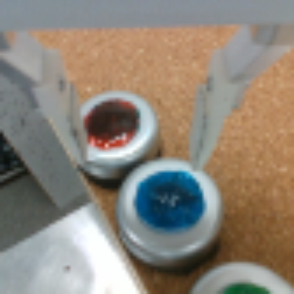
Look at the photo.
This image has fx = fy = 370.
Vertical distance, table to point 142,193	4.6 cm
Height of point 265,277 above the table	3.3 cm
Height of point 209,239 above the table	3.4 cm
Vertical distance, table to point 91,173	2.2 cm
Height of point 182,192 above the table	4.6 cm
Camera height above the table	25.2 cm
